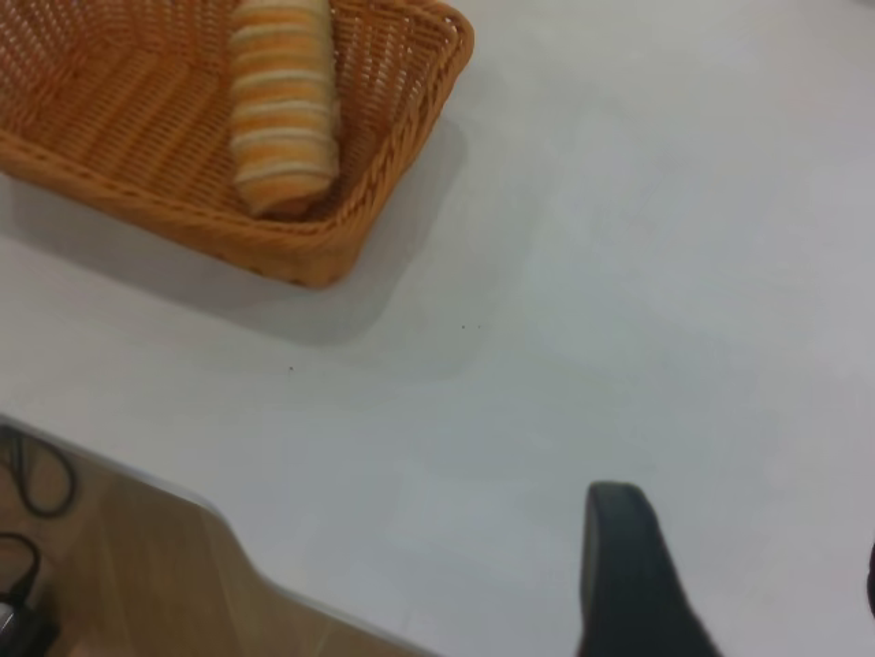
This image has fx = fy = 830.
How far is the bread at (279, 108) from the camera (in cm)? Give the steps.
Physical size ~ 6.1 cm
Edges: (232, 109), (337, 107)
Size in pixels = sqrt((337 - 232)**2 + (109 - 107)**2) = 105 px
Distance = focal length * physical size / size in pixels = 830 * 6.1 / 105 = 48.2 cm
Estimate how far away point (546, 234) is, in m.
0.523
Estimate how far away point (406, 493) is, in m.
0.431
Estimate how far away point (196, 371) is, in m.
0.459
